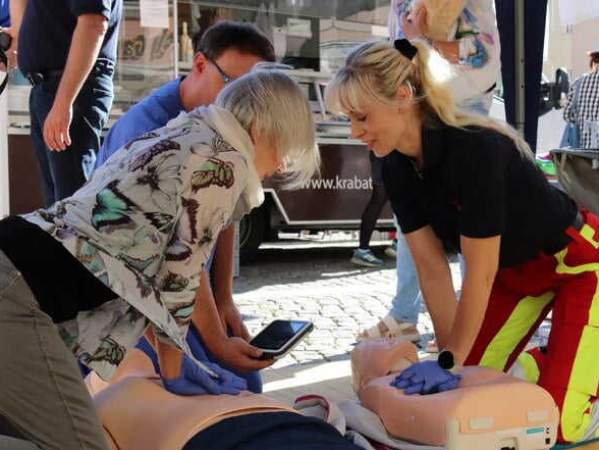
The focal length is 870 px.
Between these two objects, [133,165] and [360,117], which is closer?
[133,165]

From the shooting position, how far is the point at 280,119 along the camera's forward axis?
179cm

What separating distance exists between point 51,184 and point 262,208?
11.1 ft

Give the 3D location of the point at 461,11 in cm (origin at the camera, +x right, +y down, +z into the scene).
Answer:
(59, -77, 311)

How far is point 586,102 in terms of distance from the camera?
6191 mm

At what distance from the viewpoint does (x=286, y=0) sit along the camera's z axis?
6.75 m

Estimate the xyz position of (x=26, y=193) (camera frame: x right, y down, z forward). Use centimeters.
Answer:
(-169, -20, 539)

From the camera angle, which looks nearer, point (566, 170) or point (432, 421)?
point (432, 421)

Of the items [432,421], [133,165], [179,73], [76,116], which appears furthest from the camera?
[179,73]

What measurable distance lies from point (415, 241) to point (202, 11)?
14.0 feet

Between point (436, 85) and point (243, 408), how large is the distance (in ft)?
3.25

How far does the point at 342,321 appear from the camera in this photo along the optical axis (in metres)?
4.40

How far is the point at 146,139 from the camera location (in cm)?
178

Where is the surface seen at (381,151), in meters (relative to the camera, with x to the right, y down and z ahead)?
(0.22, -0.19, 2.29)

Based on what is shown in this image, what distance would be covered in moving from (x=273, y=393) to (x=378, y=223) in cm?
411

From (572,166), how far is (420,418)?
225 cm

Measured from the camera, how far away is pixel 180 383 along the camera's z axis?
6.38ft

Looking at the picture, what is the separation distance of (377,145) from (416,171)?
201 millimetres

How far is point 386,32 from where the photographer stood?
7.04 metres

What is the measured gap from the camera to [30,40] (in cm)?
287

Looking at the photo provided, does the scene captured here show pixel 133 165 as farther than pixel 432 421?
No

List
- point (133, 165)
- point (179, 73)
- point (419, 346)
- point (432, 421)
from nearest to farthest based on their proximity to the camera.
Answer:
point (133, 165)
point (432, 421)
point (419, 346)
point (179, 73)

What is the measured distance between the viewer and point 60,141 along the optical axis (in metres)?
2.74
